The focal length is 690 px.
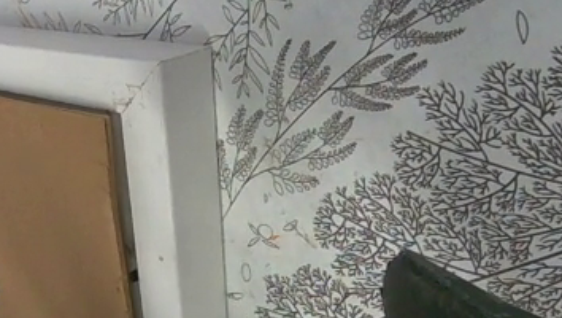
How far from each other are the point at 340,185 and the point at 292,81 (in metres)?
0.03

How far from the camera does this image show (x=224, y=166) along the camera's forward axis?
23.0cm

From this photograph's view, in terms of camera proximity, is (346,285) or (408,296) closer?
(408,296)

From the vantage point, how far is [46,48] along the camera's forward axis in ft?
0.72

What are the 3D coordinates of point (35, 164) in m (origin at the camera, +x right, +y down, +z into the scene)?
(-0.087, 0.002, 0.235)

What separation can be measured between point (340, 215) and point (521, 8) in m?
0.08

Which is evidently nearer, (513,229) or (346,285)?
(513,229)

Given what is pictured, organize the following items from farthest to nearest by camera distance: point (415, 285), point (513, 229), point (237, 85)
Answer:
point (237, 85) → point (513, 229) → point (415, 285)

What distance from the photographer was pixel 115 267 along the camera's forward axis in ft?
0.75

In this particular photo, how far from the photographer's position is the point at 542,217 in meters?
0.18

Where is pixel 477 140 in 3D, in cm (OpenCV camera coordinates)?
(4.9, -0.4, 18.2)

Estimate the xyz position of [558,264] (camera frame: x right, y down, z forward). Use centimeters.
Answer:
(6.9, 2.7, 18.1)

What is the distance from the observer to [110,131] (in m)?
0.21

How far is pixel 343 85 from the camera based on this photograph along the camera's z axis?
0.20 meters

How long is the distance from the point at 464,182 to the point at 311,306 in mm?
70

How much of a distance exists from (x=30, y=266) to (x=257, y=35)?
5.12 inches

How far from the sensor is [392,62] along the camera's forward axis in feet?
0.61

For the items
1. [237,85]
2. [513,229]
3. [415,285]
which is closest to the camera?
[415,285]

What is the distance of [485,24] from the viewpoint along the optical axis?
0.17 m

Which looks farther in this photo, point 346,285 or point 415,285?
point 346,285

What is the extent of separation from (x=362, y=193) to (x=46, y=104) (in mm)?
108

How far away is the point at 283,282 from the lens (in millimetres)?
232

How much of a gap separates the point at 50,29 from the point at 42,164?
0.06 metres
